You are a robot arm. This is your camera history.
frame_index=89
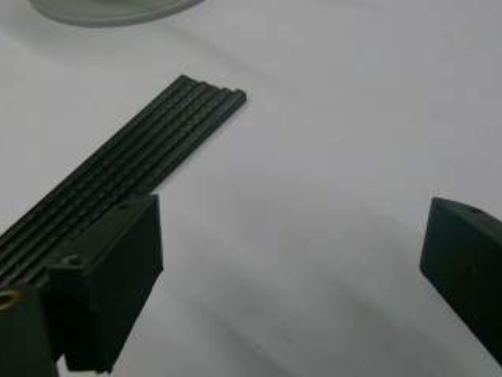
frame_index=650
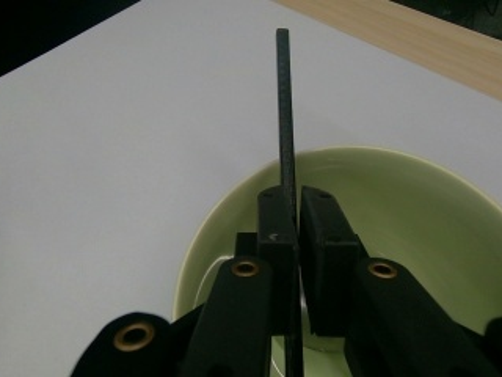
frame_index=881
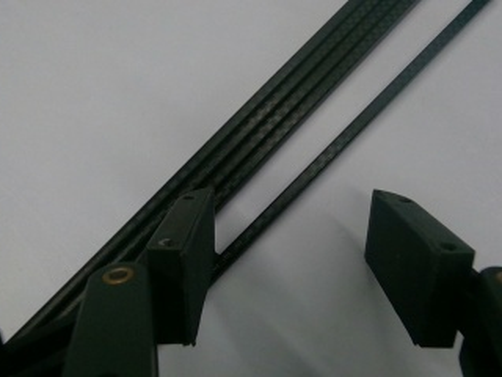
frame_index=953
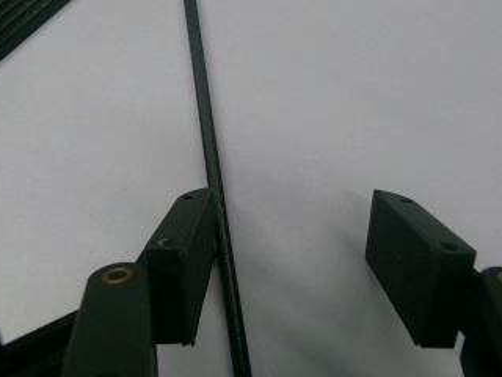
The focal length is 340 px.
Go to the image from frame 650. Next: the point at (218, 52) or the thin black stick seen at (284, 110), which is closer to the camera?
the thin black stick seen at (284, 110)

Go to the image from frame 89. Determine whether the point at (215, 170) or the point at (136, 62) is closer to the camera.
the point at (215, 170)

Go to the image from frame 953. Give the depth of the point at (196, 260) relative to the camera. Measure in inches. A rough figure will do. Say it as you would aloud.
three inches

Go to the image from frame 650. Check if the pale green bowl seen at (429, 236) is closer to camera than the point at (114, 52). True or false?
true

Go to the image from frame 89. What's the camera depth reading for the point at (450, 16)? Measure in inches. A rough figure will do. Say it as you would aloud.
eight inches

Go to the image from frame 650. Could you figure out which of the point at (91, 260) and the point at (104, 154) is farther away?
the point at (104, 154)

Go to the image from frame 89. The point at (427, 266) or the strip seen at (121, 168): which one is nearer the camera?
the point at (427, 266)

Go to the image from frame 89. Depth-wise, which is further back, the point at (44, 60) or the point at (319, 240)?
the point at (44, 60)

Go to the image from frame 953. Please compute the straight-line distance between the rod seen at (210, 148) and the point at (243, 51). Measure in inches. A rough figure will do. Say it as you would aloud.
two inches

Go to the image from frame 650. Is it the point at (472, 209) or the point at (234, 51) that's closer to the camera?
the point at (472, 209)

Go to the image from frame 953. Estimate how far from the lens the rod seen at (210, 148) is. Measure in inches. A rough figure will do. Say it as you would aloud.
five inches

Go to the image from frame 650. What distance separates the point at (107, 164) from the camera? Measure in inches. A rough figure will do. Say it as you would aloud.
ten inches

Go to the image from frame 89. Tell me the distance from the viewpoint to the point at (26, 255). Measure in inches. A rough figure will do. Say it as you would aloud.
five inches

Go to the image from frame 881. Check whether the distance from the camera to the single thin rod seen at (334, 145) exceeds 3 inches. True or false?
true

